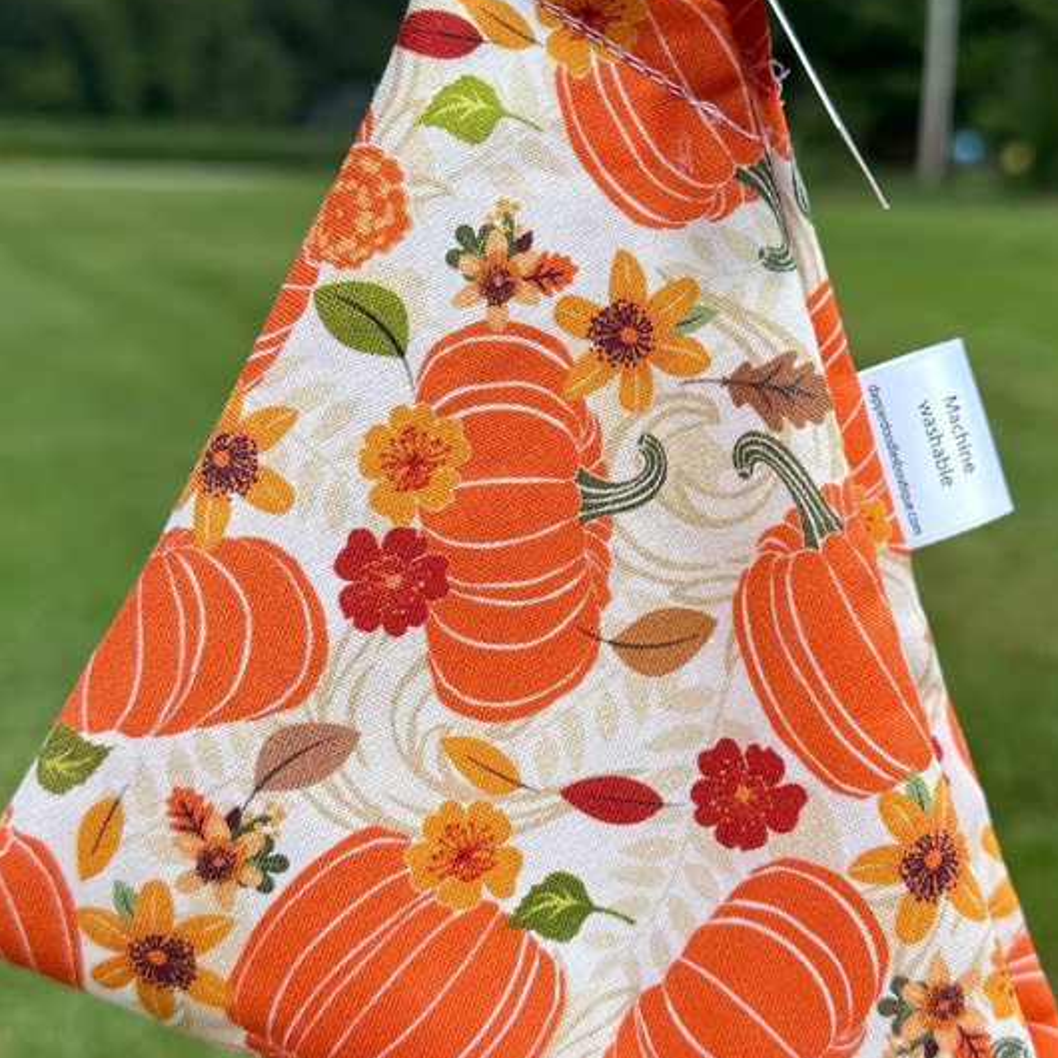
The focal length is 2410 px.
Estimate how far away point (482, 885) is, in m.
0.273
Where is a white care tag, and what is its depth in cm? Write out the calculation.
Pixel: (935, 442)
Endpoints: (915, 348), (957, 535)
Span in pixels = sqrt((957 - 915)^2 + (535 - 348)^2) = 192 px
Physical span: about 2.4 cm
Depth = focal length * physical span / span in pixels = 2410 * 2.4 / 192 = 30.1 cm
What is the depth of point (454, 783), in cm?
27.4
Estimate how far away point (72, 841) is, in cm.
27.6
